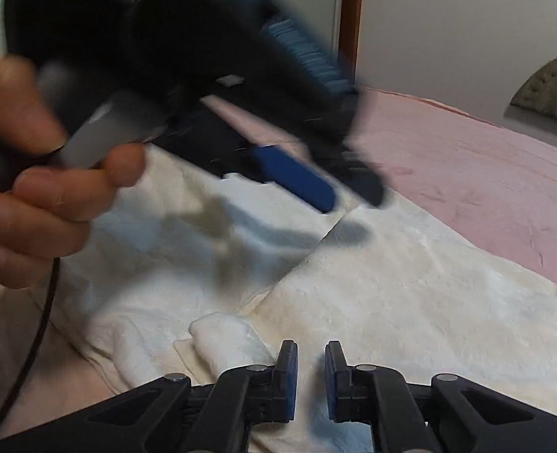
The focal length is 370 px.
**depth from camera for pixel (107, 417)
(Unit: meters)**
0.07 meters

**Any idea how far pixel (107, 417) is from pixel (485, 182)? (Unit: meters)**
0.44 meters

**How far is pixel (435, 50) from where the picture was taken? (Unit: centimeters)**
126 centimeters

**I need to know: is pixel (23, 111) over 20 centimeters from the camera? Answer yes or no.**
no

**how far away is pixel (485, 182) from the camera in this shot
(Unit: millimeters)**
390 millimeters

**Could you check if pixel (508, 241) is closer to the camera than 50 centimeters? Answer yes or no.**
yes

